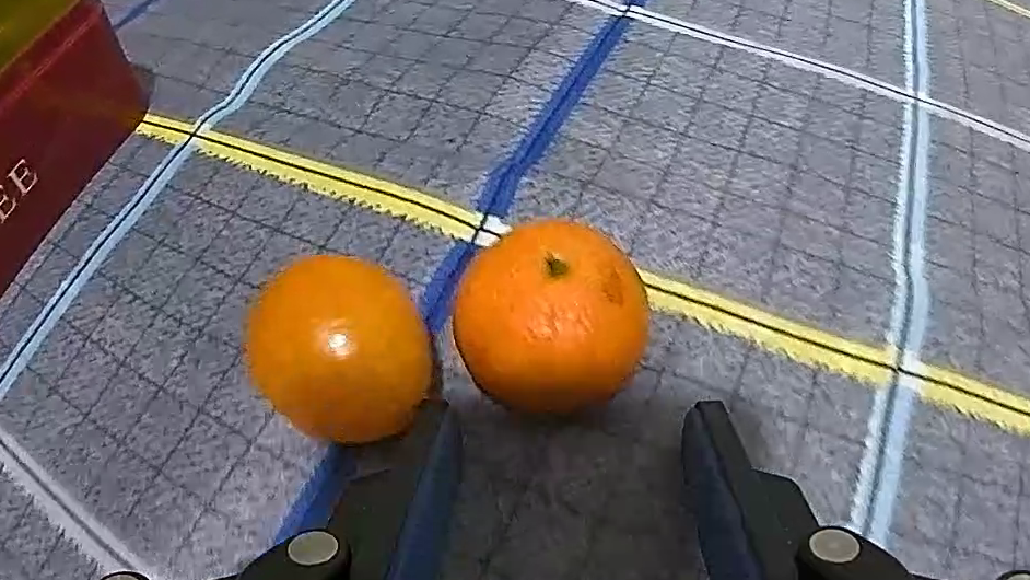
Query: For this image, determine the depth of the mandarin near column 551, row 314.
Result: 11.7 cm.
Query: narrower than 2 cm, the mandarin near column 551, row 314? Return a boolean.
Result: False
